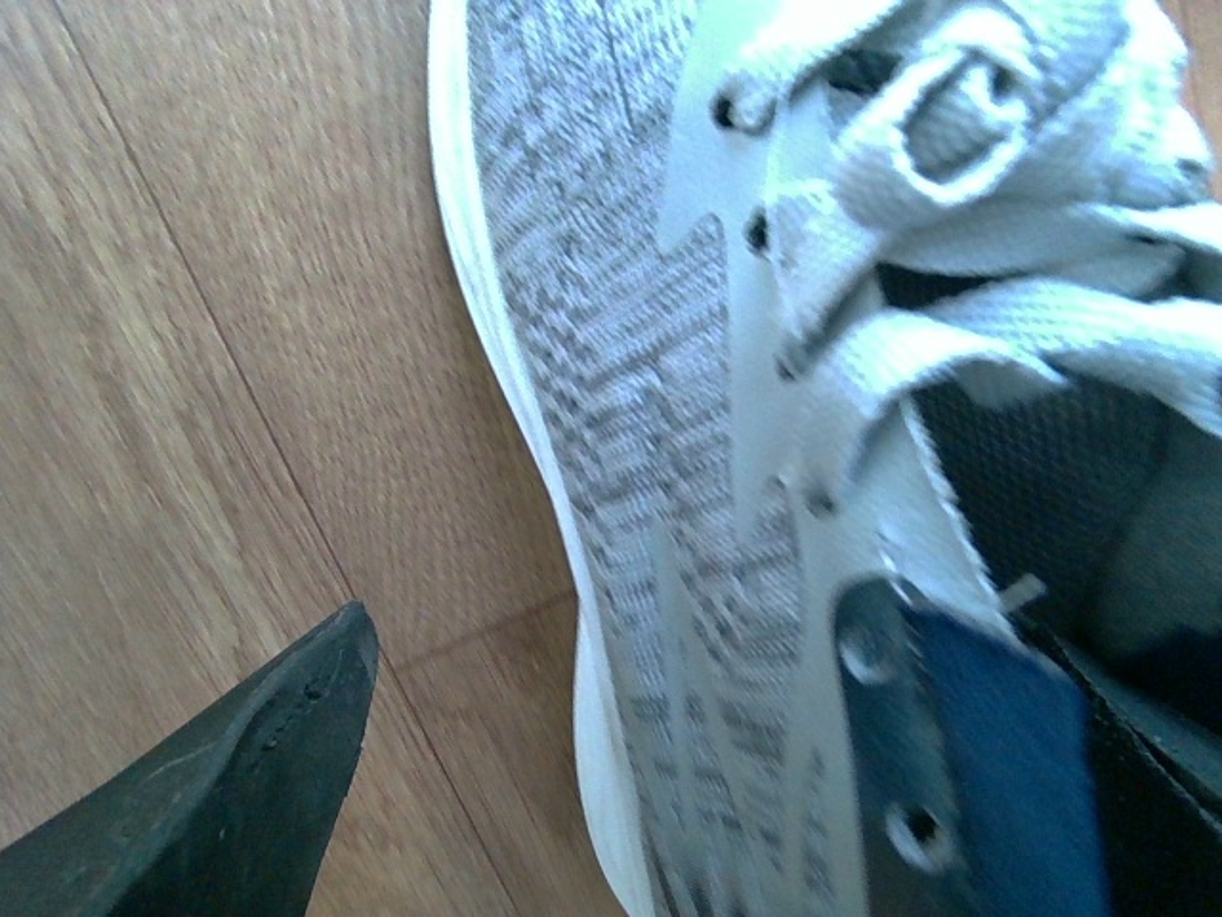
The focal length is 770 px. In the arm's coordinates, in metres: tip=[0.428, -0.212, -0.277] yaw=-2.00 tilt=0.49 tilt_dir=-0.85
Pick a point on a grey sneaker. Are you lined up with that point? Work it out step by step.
Grey sneaker: pixel (631, 440)
Going straight down, the gripper lands at: (677, 628)
Error right in the image: about -0.007 m
Error up in the image: about 0.024 m
Image right, in the arm's axes = (cos(yaw), sin(yaw)) = (cos(-2.00), sin(-2.00)) = (-0.416, -0.909)
Image up, in the arm's axes = (-sin(yaw), cos(yaw)) = (0.909, -0.416)
Move = error right * image right + error up * image up = -0.007 * (-0.416, -0.909) + 0.024 * (0.909, -0.416) = (0.025, -0.004) m
Goal = tip + move = (0.428, -0.212) + (0.025, -0.004) = (0.453, -0.216) m
Length of the move = sqrt(0.025^2 + (-0.004)^2) = 0.025 m
Lined up (within 0.02 m)? 0.025 >= 0.02, so no
